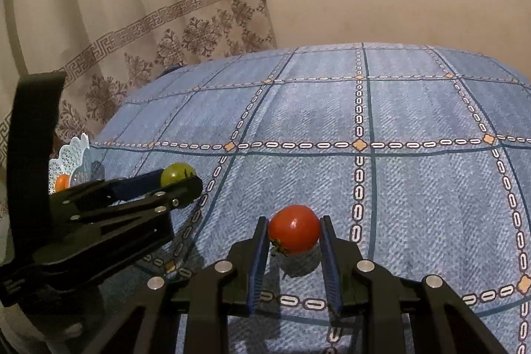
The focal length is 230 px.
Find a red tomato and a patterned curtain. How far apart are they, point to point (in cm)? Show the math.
Red tomato: pixel (295, 228), depth ≈ 10.7 cm
Patterned curtain: pixel (122, 31), depth ≈ 38.7 cm
Offset across the image ≈ 58.6 cm
Depth offset = 38.7 - 10.7 = 28.0 cm
Distance = √(offset across the image² + depth offset²) = √(58.6² + 28.0²) = 64.9 cm
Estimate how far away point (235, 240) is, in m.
0.15
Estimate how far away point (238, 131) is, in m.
0.24
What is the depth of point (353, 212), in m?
0.15
